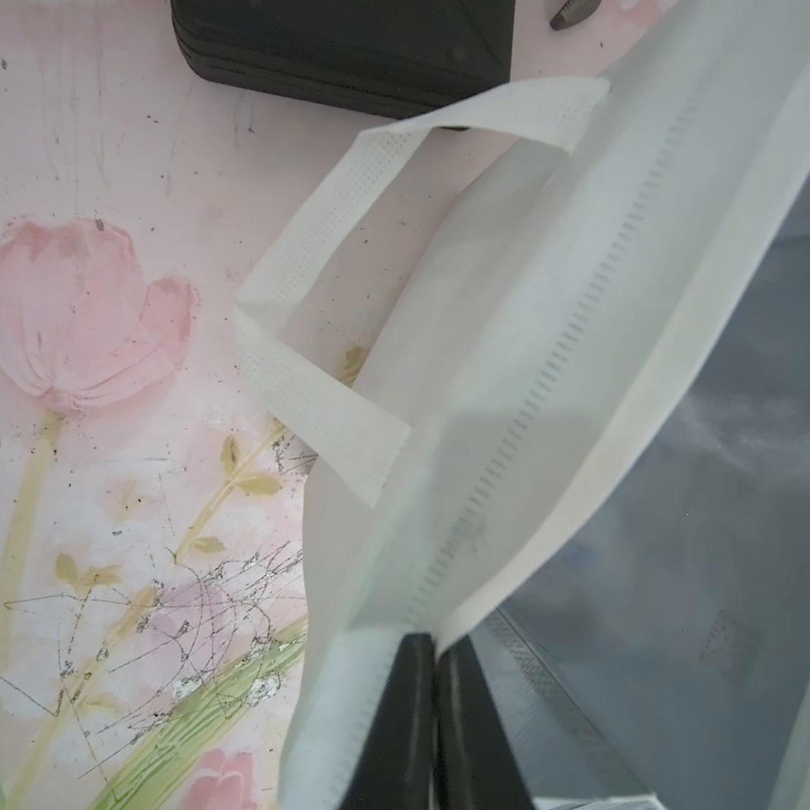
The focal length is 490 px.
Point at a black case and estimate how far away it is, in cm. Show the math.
Position in the image: (388, 38)
Edge pixels: (178, 39), (510, 39)
Span in pixels = 510 - 178 = 332 px
Real span ≈ 18.3 cm
Distance from the camera = focal length × real span / span in pixels = 490 × 18.3 / 332 = 27.0 cm
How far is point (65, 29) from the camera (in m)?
0.270
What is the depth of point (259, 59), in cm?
26.2
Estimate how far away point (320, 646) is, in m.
0.111
